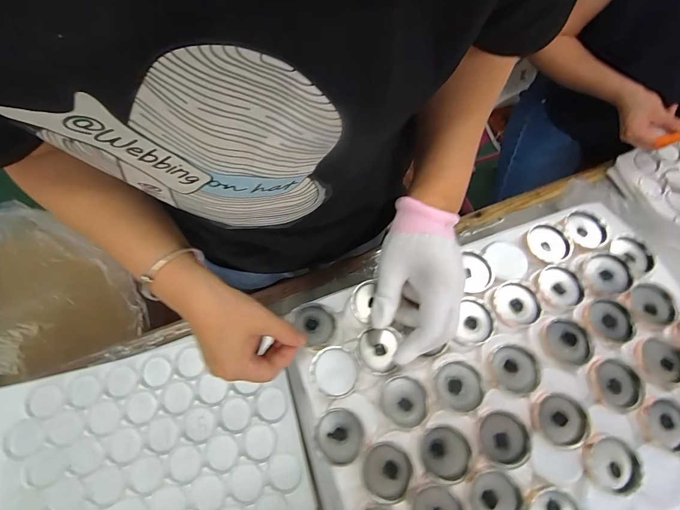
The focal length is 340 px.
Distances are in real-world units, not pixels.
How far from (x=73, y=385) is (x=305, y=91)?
613 mm

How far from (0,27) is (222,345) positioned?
226 mm

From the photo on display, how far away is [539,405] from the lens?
0.329m

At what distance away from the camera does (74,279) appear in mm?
750

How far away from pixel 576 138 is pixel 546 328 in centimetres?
76.2

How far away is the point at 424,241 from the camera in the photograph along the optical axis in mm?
289

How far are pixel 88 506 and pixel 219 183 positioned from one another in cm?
55.4

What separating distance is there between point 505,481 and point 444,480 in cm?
5.5

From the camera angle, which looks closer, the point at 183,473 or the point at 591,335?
the point at 591,335

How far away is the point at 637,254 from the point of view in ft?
1.311

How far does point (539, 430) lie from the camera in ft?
1.043

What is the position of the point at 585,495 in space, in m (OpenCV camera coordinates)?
(0.220, 0.217, 0.306)

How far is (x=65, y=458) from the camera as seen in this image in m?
0.485

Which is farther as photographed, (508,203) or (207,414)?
(508,203)

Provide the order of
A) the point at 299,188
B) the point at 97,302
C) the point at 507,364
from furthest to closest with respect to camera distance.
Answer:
1. the point at 97,302
2. the point at 507,364
3. the point at 299,188

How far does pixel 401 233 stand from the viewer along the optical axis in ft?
0.984

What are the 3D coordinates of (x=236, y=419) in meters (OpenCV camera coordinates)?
(-0.161, 0.255, 0.508)

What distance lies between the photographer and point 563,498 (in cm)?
30.4

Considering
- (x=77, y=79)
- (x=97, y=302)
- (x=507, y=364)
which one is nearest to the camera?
(x=77, y=79)

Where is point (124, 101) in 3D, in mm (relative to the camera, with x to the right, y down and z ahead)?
(-102, -72, 157)

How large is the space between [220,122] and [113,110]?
1.93 inches

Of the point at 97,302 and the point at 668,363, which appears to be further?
the point at 97,302

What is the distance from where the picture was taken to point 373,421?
1.069 ft
